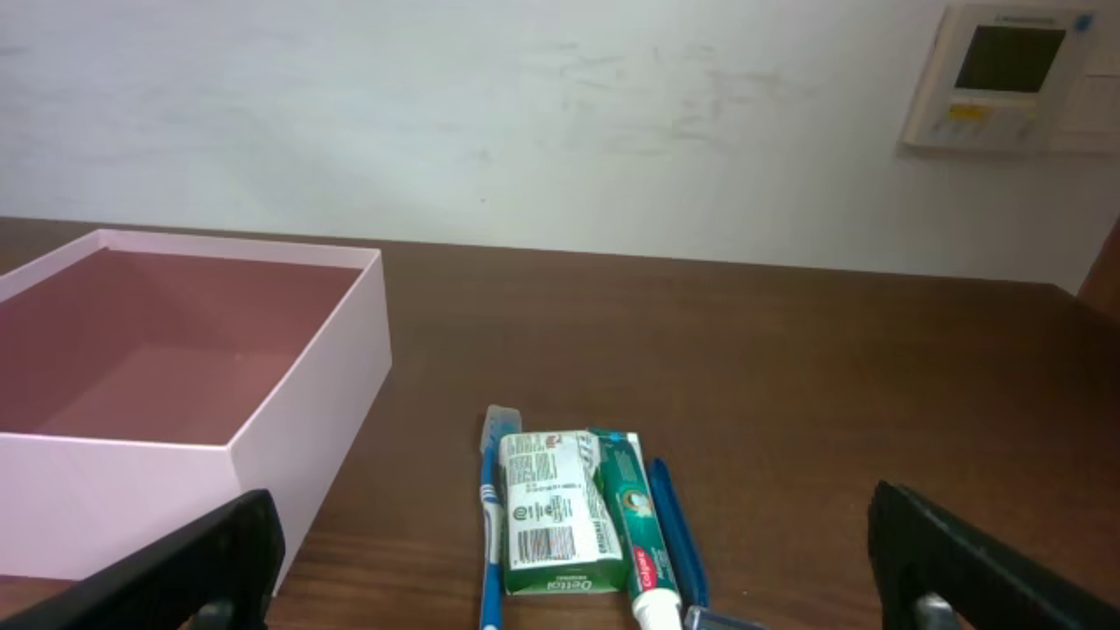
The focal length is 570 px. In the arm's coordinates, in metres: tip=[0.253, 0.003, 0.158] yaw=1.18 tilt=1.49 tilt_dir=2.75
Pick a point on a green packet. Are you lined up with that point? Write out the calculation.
Green packet: pixel (562, 552)
Where the gripper would land, going straight down: below the image
Offset right in the image ~ 0.010 m
Offset up in the image ~ 0.104 m
Image right, in the arm's axes = (cos(yaw), sin(yaw)) = (cos(1.18), sin(1.18)) = (0.381, 0.925)
Image up, in the arm's axes = (-sin(yaw), cos(yaw)) = (-0.925, 0.381)
Move = offset right * image right + offset up * image up = 0.010 * (0.381, 0.925) + 0.104 * (-0.925, 0.381) = (-0.092, 0.049) m
Goal = tip + move = (0.253, 0.003) + (-0.092, 0.049) = (0.161, 0.052) m
Distance to move = sqrt((-0.092)**2 + 0.049**2) = 0.104 m
Lined up (within 0.02 m)? 0.104 >= 0.02, so no
